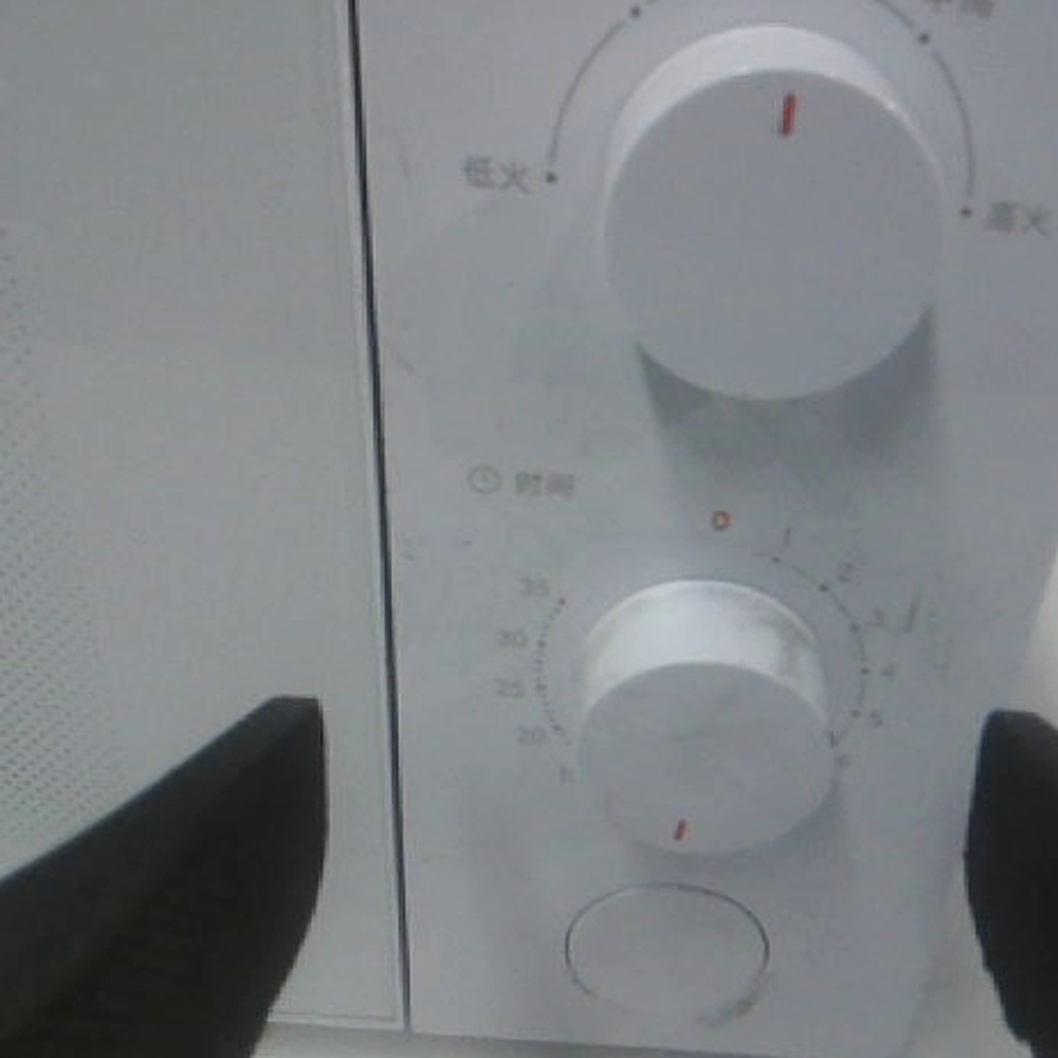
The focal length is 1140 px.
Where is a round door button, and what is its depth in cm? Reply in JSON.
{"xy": [667, 951], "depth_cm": 20.1}
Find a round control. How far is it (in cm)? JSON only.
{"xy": [701, 733], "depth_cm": 15.5}
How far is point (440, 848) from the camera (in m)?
0.190
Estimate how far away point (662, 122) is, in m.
0.115
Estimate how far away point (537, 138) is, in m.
0.132
